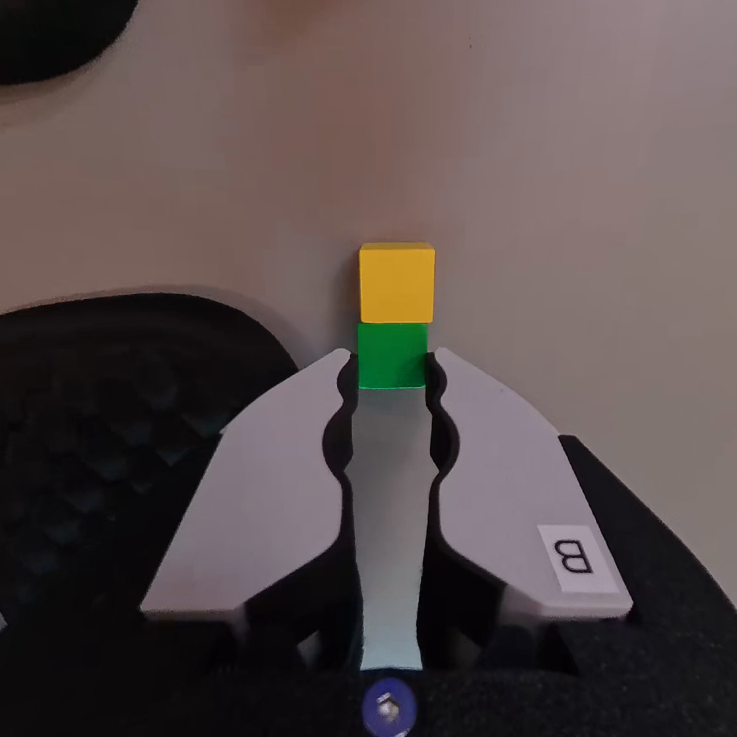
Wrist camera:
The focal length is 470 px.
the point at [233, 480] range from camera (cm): 8
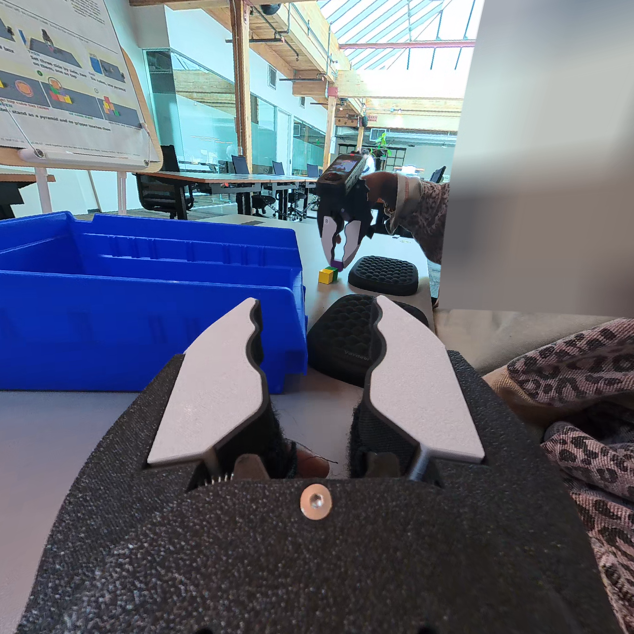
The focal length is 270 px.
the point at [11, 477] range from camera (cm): 15
